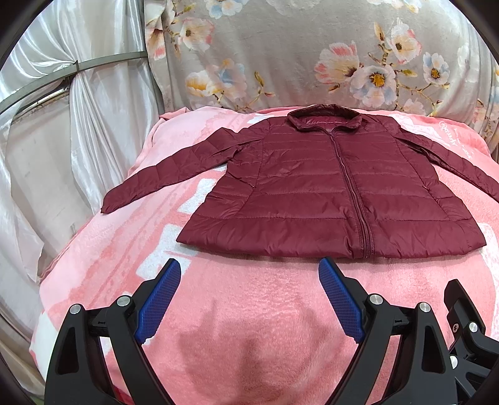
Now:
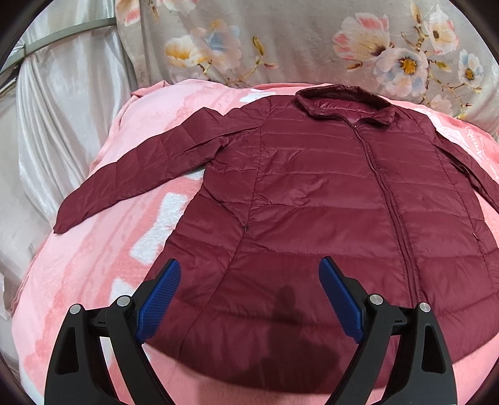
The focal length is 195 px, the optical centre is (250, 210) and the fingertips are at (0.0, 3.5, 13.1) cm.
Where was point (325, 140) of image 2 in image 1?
[307, 143]
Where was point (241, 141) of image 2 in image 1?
[250, 148]
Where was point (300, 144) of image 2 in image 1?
[289, 147]
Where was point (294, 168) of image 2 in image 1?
[284, 159]
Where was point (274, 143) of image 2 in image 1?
[272, 147]
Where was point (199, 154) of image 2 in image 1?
[222, 155]
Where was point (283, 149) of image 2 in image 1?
[278, 150]
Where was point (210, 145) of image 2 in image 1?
[229, 150]
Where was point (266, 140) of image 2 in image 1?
[266, 146]
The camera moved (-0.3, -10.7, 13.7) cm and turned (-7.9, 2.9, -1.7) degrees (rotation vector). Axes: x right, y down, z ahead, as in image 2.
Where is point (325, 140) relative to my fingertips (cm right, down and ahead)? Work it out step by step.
Same point in image 1: (307, 143)
Lens distortion: significant, but it mostly cancels in the depth
Without the rotation = (307, 143) rotated by (7.9, -2.9, 1.7) degrees = (302, 114)
Disparity in y = 114 − 140 = -26 px
Pixels from centre = 114 − 210 = -96 px
Depth = (focal length × move down − pixels from centre × move ahead) / disparity = (195 × (-10.7) − (-96) × 13.7) / (-26) = (-2086.5 − (-1315.2)) / (-26) = -771.3 / (-26) = 29.7 cm
Right of the camera ≈ 12.7 cm
Down from the camera ≈ -11.8 cm
Offset = (right, down, depth) − fingertips = (12.7, -11.8, 29.7) − (0.0, 3.5, 13.1) = (12.7, -15.3, 16.6) cm
If I closed now, would that point be between the fingertips? no
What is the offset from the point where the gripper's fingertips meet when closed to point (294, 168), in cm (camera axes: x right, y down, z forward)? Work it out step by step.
Same point in image 1: (284, 159)
Lens distortion: small
Without the rotation = (284, 159) rotated by (7.9, -2.9, 1.7) degrees = (277, 130)
Disparity in y = 130 − 168 = -38 px
Pixels from centre = 130 − 210 = -80 px
Depth = (focal length × move down − pixels from centre × move ahead) / disparity = (195 × (-10.7) − (-80) × 13.7) / (-38) = (-2086.5 − (-1096)) / (-38) = -990.5 / (-38) = 26.1 cm
Right of the camera ≈ 6.1 cm
Down from the camera ≈ -5.8 cm
Offset = (right, down, depth) − fingertips = (6.1, -5.8, 26.1) − (0.0, 3.5, 13.1) = (6.1, -9.3, 13.0) cm
If I closed now, would that point be between the fingertips? no
